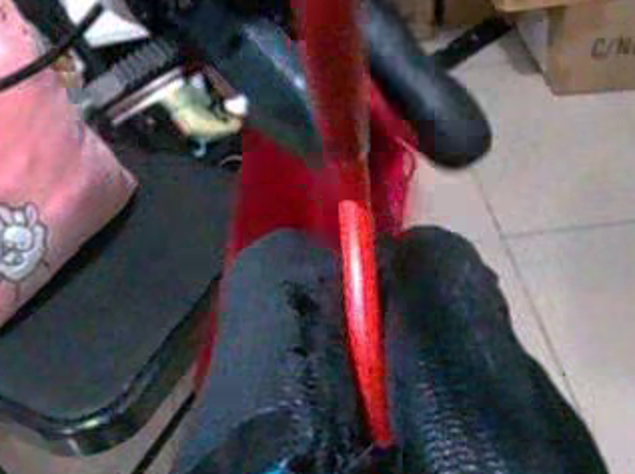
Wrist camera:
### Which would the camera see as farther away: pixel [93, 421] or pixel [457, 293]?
pixel [93, 421]

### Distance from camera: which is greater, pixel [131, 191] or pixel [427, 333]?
pixel [131, 191]

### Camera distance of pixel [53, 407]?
about 75 cm

